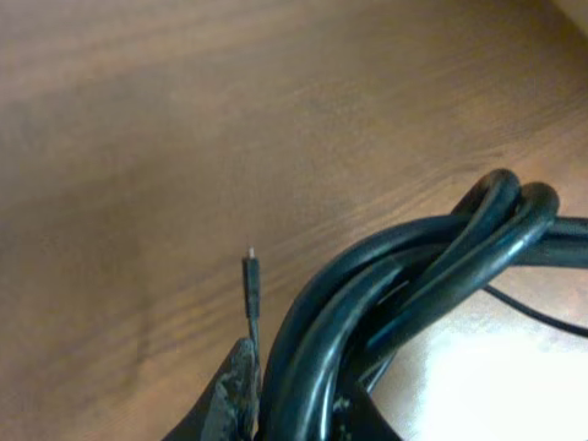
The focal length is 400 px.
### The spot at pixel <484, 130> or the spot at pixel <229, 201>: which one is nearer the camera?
The spot at pixel <229, 201>

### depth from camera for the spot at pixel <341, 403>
0.066 metres

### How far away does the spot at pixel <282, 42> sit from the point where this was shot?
0.485 metres

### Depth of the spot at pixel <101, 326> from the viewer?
0.307 metres

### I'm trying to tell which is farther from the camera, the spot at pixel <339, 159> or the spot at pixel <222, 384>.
The spot at pixel <339, 159>

